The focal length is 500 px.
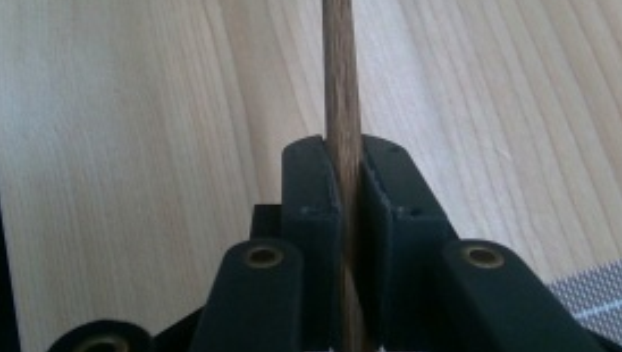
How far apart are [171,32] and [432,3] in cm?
9.9

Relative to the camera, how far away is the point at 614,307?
17.0 centimetres

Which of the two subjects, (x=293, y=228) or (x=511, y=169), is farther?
(x=511, y=169)

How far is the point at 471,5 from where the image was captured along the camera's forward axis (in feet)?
0.61

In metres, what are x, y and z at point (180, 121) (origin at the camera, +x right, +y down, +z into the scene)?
(-0.046, -0.019, 0.172)

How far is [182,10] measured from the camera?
18.0 cm

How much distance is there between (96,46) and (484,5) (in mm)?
146

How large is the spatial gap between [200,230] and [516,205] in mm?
109

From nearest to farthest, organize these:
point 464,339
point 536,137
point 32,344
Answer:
point 464,339 → point 32,344 → point 536,137

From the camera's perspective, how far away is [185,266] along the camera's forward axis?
0.538ft

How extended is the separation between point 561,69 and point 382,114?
2.77 inches

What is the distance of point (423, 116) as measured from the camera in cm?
17.8

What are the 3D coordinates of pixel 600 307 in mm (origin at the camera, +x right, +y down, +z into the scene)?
(96, 44, 169)

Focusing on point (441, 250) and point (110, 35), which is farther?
point (110, 35)

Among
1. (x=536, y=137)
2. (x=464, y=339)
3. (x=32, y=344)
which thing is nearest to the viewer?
(x=464, y=339)

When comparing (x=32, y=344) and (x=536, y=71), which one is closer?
(x=32, y=344)

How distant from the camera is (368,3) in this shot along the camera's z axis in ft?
0.60

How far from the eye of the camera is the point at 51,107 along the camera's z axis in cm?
17.1

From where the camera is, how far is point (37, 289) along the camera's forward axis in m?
0.16

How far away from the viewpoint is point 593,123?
181 millimetres

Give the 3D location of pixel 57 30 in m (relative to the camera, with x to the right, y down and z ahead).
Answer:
(-0.093, -0.054, 0.176)

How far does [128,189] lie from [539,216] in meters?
0.14

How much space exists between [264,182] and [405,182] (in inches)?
3.54
